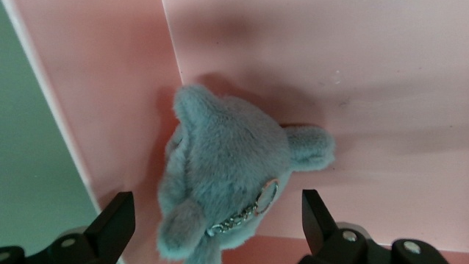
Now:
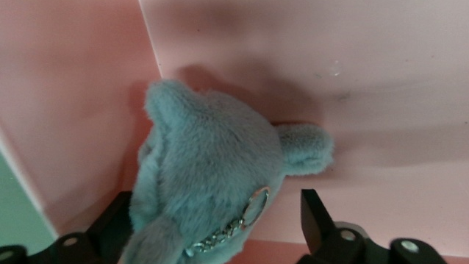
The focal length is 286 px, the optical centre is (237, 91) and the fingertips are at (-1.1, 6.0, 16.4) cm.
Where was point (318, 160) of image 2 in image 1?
[321, 158]
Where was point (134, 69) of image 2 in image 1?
[160, 76]
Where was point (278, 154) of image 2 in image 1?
[286, 151]
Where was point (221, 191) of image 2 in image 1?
[239, 179]
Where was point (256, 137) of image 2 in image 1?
[268, 136]
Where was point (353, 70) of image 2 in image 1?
[352, 80]
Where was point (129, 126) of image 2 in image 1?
[155, 125]
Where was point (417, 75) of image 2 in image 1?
[407, 84]
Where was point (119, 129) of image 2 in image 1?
[149, 126]
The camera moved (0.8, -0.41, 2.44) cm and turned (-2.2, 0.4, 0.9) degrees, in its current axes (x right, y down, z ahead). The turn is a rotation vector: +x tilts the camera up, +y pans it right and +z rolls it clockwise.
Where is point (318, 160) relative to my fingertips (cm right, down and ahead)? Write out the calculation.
In image 1: (321, 158)
Lens distortion: small
Without the rotation = (321, 158) rotated by (2.2, -0.4, -0.9) degrees = (319, 145)
Parallax in y = 145 − 160 = -15 px
Pixels from centre = 145 − 91 = 54 px
Depth = (focal length × move down − pixels from centre × move ahead) / parallax = (286 × (-0.41) − 54 × 2.44) / (-15) = (-117.26 − 131.76) / (-15) = -249.02 / (-15) = 16.6 cm
Right of the camera = (x − centre x) × depth / focal length = (318 − 237) × 16.6 / 286 = 4.7 cm
Down from the camera = (y − centre y) × depth / focal length = (160 − 91) × 16.6 / 286 = 4.0 cm
From the fingertips = (right, down, depth) − fingertips = (4.7, 4.0, 16.6) − (-1.1, 6.0, 16.4) = (5.8, -2.0, 0.2) cm
Is that point where the fingertips would close? no
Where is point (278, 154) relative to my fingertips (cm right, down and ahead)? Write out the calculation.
In image 1: (286, 151)
Lens distortion: small
Without the rotation = (286, 151) rotated by (2.2, -0.4, -0.9) degrees = (284, 139)
Parallax in y = 139 − 154 = -15 px
Pixels from centre = 139 − 91 = 48 px
Depth = (focal length × move down − pixels from centre × move ahead) / parallax = (286 × (-0.41) − 48 × 2.44) / (-15) = (-117.26 − 117.12) / (-15) = -234.38 / (-15) = 15.6 cm
Right of the camera = (x − centre x) × depth / focal length = (278 − 237) × 15.6 / 286 = 2.2 cm
Down from the camera = (y − centre y) × depth / focal length = (154 − 91) × 15.6 / 286 = 3.4 cm
From the fingertips = (right, down, depth) − fingertips = (2.2, 3.4, 15.6) − (-1.1, 6.0, 16.4) = (3.3, -2.6, -0.8) cm
Is that point where the fingertips would close? no
